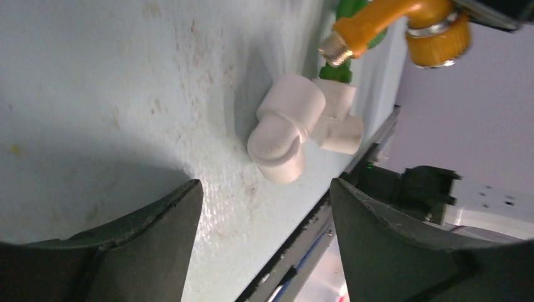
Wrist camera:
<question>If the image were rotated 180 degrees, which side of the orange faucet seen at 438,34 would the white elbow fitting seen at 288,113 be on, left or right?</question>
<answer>right</answer>
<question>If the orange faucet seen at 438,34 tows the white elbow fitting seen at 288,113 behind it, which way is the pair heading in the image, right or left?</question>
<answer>right</answer>
